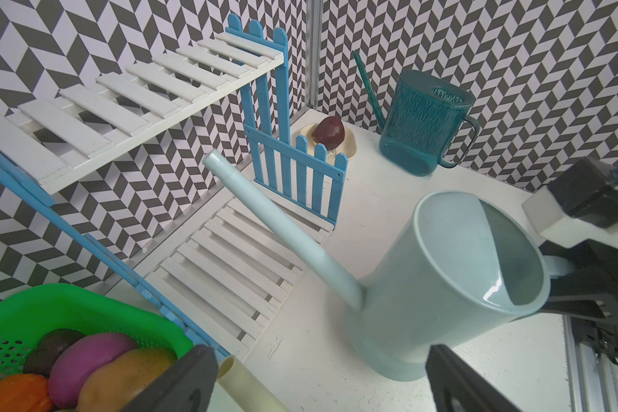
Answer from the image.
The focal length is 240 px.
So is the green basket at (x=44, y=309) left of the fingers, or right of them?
left
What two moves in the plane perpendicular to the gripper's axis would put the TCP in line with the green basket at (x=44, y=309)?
12.2 inches left and 5.7 inches down
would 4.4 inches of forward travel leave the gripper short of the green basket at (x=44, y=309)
yes
